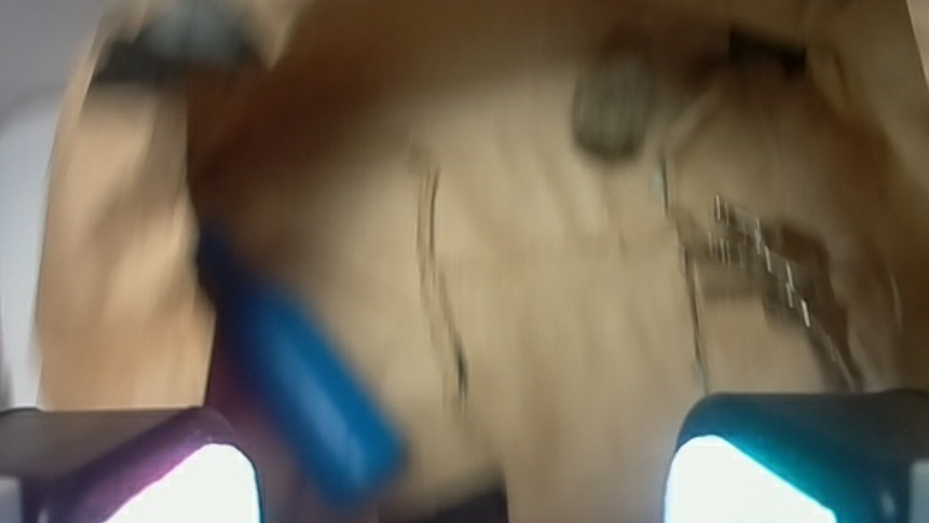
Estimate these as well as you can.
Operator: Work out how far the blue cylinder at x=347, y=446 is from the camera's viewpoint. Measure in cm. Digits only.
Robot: 18.5
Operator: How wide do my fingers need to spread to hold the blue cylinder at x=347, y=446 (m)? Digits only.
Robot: 0.030
